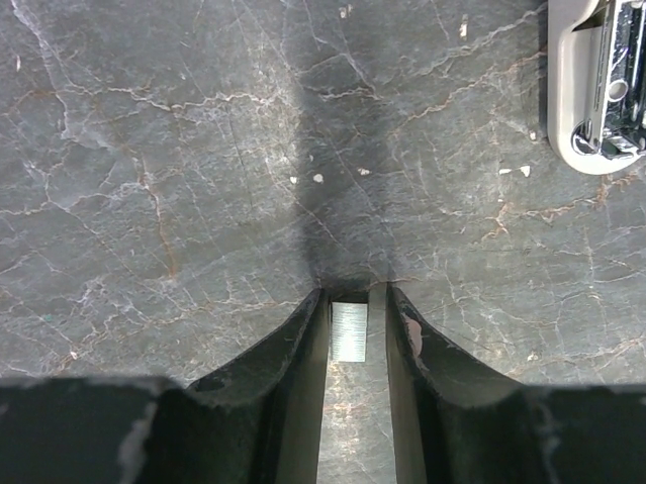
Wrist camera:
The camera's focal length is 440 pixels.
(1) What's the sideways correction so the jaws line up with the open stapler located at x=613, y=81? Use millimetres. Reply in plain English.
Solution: Laterally, the open stapler located at x=613, y=81 lies away from the gripper tips by 60 mm right.
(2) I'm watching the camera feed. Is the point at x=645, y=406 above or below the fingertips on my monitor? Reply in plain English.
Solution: In the photo, the point at x=645, y=406 is below the fingertips.
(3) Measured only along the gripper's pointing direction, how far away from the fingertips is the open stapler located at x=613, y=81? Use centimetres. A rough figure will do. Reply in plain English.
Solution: For the fingertips to be even with the open stapler located at x=613, y=81, the arm must advance 1 cm.
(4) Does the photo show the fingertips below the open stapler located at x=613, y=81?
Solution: Yes.
